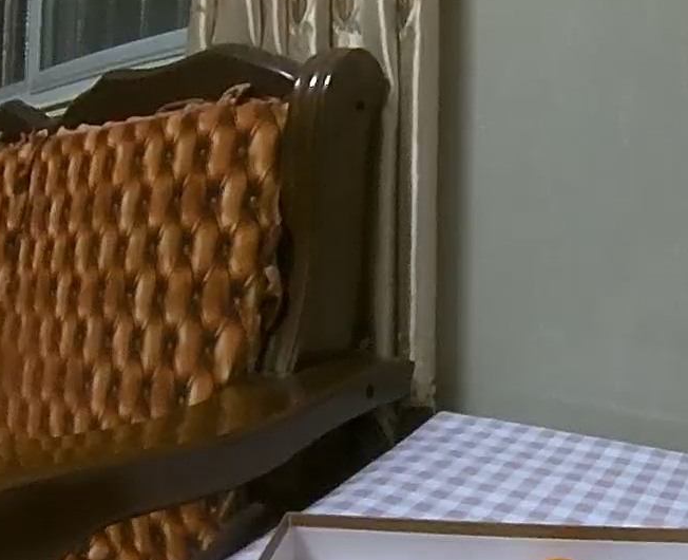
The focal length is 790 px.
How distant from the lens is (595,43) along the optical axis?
2.536 ft

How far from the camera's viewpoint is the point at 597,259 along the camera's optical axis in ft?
2.61

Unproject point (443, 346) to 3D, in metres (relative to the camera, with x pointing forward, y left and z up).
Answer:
(0.917, -0.116, -0.077)

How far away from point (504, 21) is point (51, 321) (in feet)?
2.13

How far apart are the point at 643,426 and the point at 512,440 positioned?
147 mm

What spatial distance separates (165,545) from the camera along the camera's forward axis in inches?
31.82

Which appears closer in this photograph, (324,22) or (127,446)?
(127,446)

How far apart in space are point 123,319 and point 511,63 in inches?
20.09

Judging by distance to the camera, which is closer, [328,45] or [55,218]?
[328,45]

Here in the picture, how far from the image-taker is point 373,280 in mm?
881

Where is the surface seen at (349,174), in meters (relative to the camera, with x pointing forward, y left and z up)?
(0.833, -0.004, 0.111)

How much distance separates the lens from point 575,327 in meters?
0.82

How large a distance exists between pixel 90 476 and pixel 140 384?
36.0 centimetres

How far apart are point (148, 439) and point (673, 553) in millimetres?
387

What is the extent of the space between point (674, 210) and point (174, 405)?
1.801 feet

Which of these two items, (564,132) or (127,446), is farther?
(564,132)

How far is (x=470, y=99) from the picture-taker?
0.86m

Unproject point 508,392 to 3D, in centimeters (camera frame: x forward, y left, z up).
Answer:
(87.4, -18.5, -12.6)

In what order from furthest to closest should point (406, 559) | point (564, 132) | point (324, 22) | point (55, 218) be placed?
point (55, 218)
point (324, 22)
point (564, 132)
point (406, 559)

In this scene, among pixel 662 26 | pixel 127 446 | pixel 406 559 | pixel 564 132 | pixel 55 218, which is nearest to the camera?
pixel 406 559

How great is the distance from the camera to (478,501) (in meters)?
0.64

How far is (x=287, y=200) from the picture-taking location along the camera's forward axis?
31.38 inches

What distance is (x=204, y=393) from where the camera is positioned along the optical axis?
78.9cm
